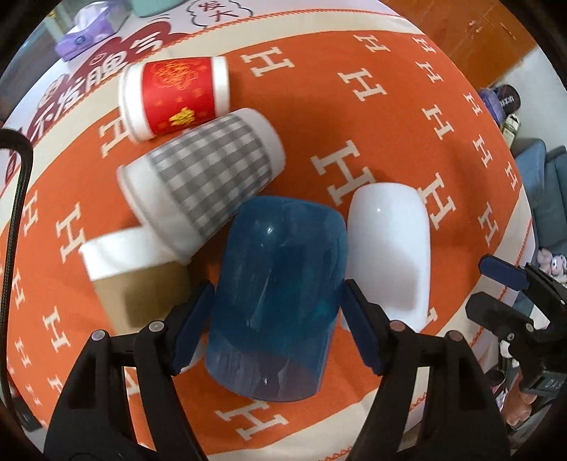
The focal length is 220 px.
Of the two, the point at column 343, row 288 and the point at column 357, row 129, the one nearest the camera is the point at column 343, row 288.
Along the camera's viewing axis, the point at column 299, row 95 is 18 cm out.
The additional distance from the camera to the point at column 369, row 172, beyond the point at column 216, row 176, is 7 cm.
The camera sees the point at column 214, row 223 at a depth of 11 cm.
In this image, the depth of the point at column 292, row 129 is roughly 18 cm.
